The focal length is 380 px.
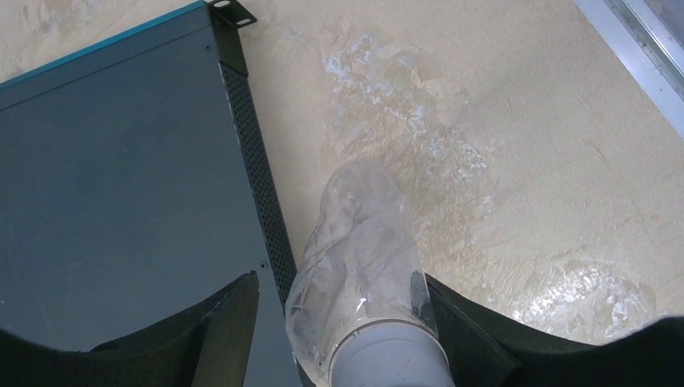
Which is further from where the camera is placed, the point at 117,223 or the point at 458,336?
the point at 117,223

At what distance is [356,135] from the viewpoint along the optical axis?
28.4 centimetres

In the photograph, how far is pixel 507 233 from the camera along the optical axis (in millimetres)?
264

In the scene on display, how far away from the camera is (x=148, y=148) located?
27.2cm

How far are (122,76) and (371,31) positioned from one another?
186 mm

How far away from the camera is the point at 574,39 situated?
0.822 feet

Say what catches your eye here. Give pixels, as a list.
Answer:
- clear bottle (361, 256)

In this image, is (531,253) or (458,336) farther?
(531,253)

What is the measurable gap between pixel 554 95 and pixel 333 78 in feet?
0.509

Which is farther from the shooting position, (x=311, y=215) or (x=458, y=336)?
(x=311, y=215)

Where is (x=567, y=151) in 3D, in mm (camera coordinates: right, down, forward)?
(153, -28, 254)

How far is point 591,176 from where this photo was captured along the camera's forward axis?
9.91 inches

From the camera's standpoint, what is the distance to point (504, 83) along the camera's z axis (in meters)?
0.261

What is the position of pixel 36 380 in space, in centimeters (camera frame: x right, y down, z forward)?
(-3.5, 2.1, 4.2)

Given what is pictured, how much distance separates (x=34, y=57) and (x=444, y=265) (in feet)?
1.333

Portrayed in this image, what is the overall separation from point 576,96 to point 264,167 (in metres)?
0.224

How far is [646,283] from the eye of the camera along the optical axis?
24.7 centimetres

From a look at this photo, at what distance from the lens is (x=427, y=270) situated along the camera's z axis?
0.277m
